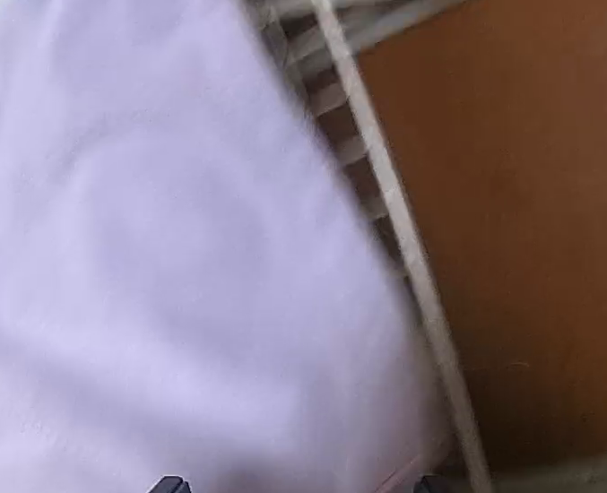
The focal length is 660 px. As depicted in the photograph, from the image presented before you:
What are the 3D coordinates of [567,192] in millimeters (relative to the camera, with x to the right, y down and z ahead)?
(357, -80, 865)

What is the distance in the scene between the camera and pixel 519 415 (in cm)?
91.0

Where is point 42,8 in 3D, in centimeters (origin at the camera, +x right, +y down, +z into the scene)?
(-10.7, -10.2, 25.4)

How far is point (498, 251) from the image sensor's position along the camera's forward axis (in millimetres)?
922

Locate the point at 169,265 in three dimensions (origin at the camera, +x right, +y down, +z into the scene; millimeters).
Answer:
(-47, 6, 235)

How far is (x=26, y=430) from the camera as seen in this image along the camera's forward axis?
28.3cm

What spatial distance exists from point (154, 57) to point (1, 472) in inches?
8.45

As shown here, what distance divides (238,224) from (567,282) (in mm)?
748

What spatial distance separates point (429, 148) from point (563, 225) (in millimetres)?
224

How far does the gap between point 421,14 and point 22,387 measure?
32.37 inches

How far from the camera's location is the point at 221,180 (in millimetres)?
231

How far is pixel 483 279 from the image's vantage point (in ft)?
3.071

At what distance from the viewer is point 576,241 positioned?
0.861 metres

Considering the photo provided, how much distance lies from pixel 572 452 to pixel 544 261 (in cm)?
27.3

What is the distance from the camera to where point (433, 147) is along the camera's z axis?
96.3cm

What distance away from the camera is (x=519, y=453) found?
0.907m

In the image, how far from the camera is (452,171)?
950 mm

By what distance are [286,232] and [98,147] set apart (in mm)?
83
